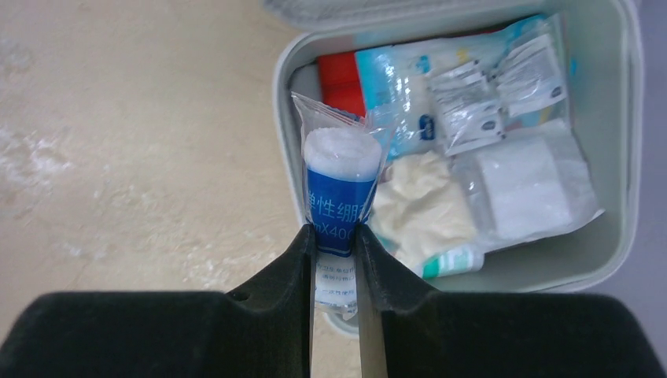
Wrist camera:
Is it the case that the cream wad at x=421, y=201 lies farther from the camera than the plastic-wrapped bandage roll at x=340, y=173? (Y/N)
Y

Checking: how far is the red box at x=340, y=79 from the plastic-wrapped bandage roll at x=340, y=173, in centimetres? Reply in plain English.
distance from the red box at x=340, y=79 to the plastic-wrapped bandage roll at x=340, y=173 is roughly 17.2 centimetres

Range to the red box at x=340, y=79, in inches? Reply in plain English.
In camera coordinates, the red box at x=340, y=79 has a depth of 10.8 inches.

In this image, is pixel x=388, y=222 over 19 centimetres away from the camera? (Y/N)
Y

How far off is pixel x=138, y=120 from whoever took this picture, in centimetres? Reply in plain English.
The distance from the camera to pixel x=138, y=120 is 28.5 centimetres.

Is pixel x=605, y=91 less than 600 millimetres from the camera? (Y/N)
Y

